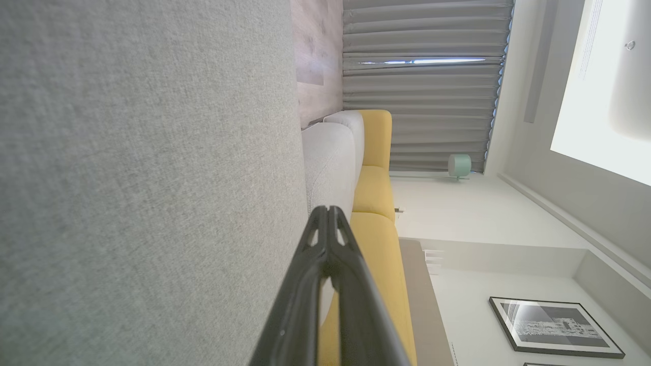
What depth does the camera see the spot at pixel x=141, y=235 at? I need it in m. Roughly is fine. The spot at pixel x=141, y=235 is at a depth of 0.11 metres.
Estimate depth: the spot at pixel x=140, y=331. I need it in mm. The z-distance from the camera to the spot at pixel x=140, y=331 is 115 millimetres.
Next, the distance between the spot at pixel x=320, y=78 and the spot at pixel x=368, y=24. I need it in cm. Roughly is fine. The real-world distance between the spot at pixel x=320, y=78 and the spot at pixel x=368, y=24 is approximately 166 centimetres.
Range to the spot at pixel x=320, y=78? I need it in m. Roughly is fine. In camera coordinates, the spot at pixel x=320, y=78 has a depth of 2.05 metres.
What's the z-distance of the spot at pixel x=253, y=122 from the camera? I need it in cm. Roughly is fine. Measured from the camera, the spot at pixel x=253, y=122 is 21 centimetres away.
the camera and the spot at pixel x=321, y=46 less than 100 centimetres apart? no
